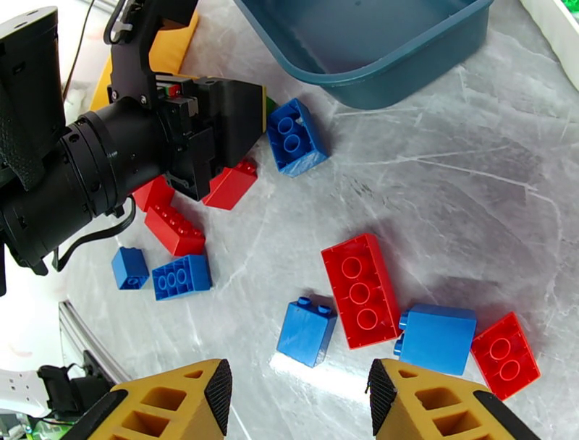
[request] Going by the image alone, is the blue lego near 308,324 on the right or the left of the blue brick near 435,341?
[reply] left
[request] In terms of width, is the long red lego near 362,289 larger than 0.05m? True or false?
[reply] false
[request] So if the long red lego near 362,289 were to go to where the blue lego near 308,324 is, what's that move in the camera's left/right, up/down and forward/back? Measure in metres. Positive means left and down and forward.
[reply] 0.032, 0.027, 0.016
